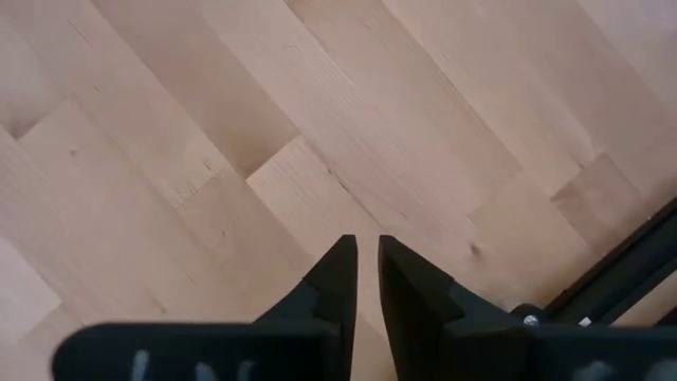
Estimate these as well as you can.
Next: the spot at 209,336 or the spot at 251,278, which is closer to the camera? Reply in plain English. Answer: Between the spot at 251,278 and the spot at 209,336, the nearer to the camera turns out to be the spot at 209,336.
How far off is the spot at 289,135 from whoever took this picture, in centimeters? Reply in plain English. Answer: Seen from the camera, the spot at 289,135 lies at a depth of 21.7 centimetres.
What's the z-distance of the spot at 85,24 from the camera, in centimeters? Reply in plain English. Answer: The range from the camera to the spot at 85,24 is 21.2 centimetres.
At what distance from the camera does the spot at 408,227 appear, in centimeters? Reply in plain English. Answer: The scene depth at the spot at 408,227 is 22.0 centimetres.
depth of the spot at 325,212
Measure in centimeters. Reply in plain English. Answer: The scene depth at the spot at 325,212 is 21.9 centimetres.
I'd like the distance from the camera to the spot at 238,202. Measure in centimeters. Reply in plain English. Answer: The spot at 238,202 appears at a camera distance of 21.7 centimetres.
